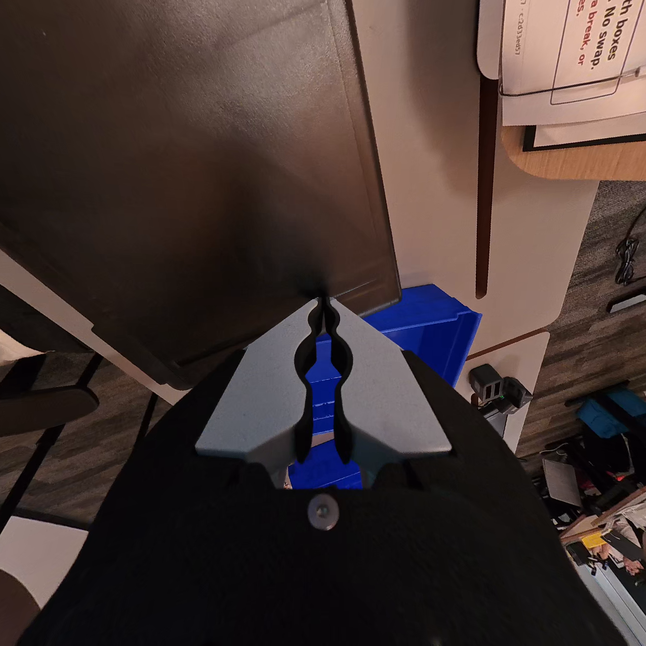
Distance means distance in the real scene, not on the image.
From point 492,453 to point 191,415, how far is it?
0.246ft

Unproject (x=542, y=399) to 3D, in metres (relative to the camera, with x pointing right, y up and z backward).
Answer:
(1.962, -0.687, -2.423)

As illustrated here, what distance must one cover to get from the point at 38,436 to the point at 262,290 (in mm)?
2189

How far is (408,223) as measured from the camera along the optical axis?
0.37 metres

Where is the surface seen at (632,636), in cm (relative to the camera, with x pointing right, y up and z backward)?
(383.3, -389.1, -336.2)

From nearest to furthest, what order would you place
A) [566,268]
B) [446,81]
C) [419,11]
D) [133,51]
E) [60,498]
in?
[133,51], [419,11], [446,81], [566,268], [60,498]

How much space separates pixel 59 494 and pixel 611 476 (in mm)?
4962

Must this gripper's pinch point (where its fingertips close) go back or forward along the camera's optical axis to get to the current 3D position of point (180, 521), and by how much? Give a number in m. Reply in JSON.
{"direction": "back", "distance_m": 0.104}

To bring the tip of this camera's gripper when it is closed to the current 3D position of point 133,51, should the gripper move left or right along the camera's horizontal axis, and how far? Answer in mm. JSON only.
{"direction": "left", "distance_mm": 59}

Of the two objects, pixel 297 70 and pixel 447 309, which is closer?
pixel 297 70

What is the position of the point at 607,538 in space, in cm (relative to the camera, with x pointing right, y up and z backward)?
(324.2, -245.6, -308.9)

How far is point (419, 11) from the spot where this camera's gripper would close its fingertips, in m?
0.29

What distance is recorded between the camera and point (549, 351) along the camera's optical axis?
1.95m

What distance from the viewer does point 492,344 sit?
57.0cm

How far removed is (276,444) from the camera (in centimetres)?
6.7

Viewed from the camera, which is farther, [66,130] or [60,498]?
[60,498]

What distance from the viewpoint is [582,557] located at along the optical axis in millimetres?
3345

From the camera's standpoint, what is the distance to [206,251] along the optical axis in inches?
4.97

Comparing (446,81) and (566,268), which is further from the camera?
(566,268)

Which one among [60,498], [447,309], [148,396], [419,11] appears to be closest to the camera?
[419,11]

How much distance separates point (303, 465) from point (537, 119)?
2.409ft

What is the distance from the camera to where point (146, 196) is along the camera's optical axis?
0.355 ft

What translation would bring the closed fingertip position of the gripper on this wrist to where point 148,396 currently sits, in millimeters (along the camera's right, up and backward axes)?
(-962, -422, -1341)

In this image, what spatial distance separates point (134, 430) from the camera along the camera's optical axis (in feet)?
5.42

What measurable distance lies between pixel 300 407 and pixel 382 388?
2.5cm

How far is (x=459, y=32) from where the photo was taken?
0.842 ft

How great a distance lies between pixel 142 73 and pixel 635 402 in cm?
377.5
